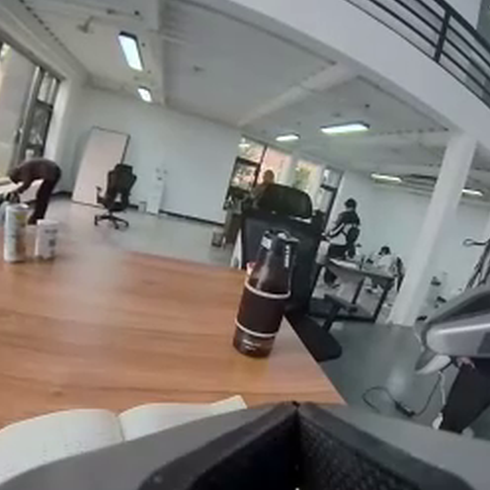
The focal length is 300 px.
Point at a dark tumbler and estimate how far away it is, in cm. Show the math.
Location: (265, 299)
Opposite edges: (252, 354), (280, 234)
Size in the image = √((280 − 252)² + (354 − 234)²) = 123 px
Physical size ≈ 24.4 cm
Depth = focal length × physical size / size in the image = 300 × 24.4 / 123 = 59.5 cm
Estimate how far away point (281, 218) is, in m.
1.77
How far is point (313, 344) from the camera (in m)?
1.39
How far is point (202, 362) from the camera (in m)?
0.52
